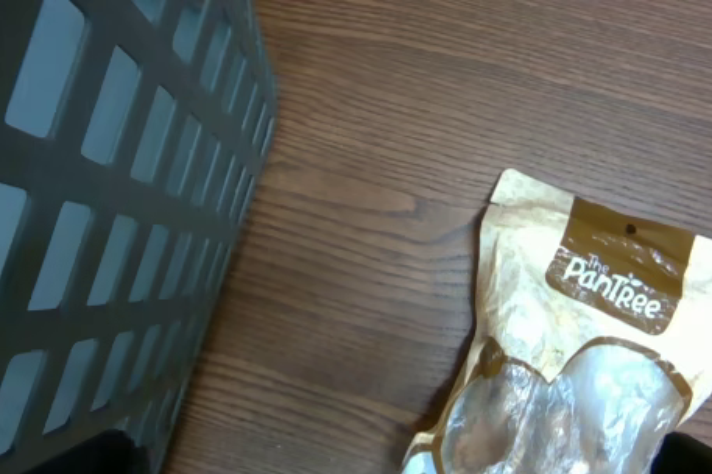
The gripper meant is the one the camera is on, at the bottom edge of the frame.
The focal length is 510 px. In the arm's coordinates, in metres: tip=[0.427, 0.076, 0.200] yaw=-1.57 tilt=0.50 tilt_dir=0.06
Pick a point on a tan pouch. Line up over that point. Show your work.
Tan pouch: pixel (620, 301)
Spot straight below the gripper: (392, 356)
Gap right in the image ~ 0.124 m
Gap up in the image ~ 0.034 m
Image right, in the arm's axes = (cos(yaw), sin(yaw)) = (cos(-1.57), sin(-1.57)) = (0.001, -1.000)
Image up, in the arm's axes = (-sin(yaw), cos(yaw)) = (1.000, 0.001)
Move = gap right * image right + gap up * image up = 0.124 * (0.001, -1.000) + 0.034 * (1.000, 0.001) = (0.034, -0.124) m
Target = tip + move = (0.427, 0.076) + (0.034, -0.124) = (0.461, -0.048) m
Length of the move = sqrt(0.034**2 + (-0.124)**2) = 0.129 m
Lined up already (within 0.02 m)? 0.129 >= 0.02, so no
